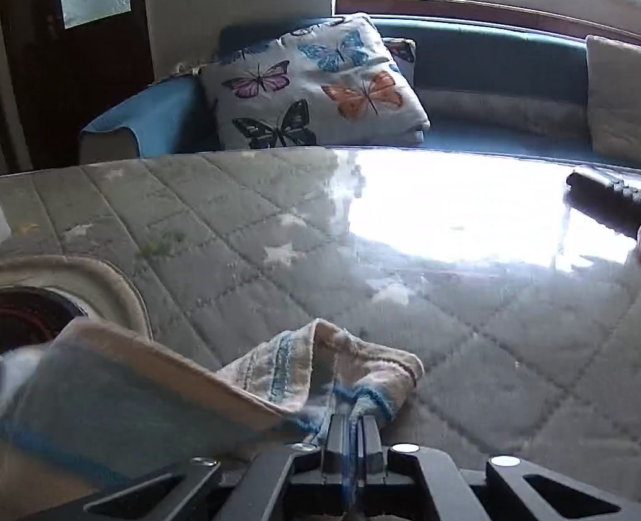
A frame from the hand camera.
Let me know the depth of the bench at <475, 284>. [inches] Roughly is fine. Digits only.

10

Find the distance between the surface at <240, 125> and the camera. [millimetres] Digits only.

1298

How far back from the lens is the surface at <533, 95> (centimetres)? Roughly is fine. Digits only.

149

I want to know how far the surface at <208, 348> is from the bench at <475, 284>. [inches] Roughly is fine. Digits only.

6

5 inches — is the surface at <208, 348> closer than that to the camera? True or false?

False.

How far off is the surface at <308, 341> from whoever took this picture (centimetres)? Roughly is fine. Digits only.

18

